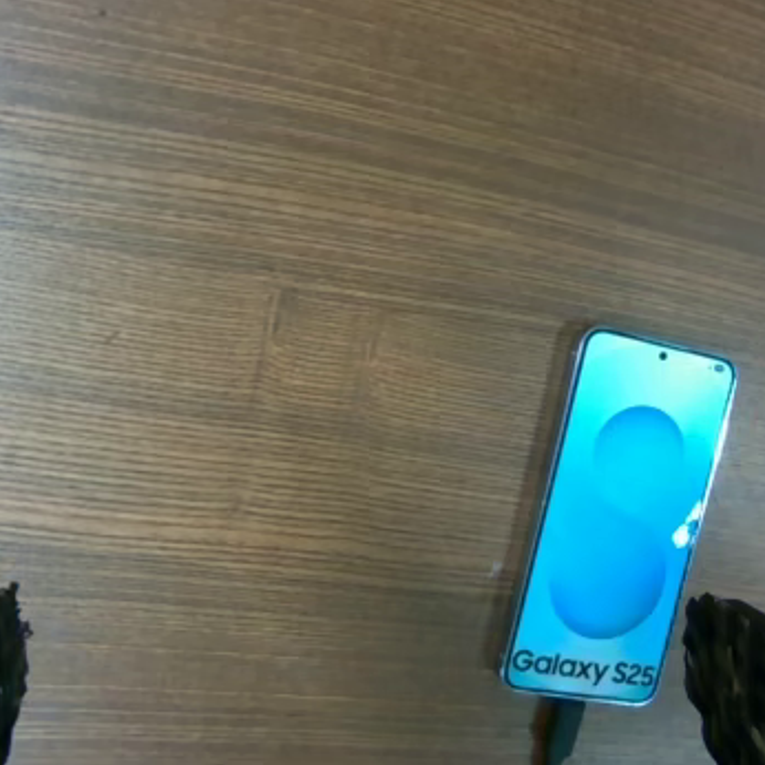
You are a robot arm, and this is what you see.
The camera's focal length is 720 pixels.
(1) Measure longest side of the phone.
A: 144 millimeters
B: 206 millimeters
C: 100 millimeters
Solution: A
